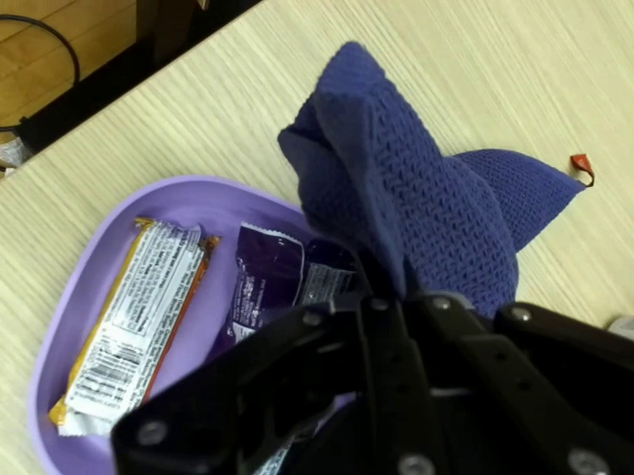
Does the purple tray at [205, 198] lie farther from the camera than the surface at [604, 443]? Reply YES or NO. YES
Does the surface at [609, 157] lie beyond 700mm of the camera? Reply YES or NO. NO
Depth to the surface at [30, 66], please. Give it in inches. 35.2in
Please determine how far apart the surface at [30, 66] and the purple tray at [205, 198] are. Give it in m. 0.842m
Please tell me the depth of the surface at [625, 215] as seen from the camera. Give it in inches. 16.7in
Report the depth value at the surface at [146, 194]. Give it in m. 0.251m
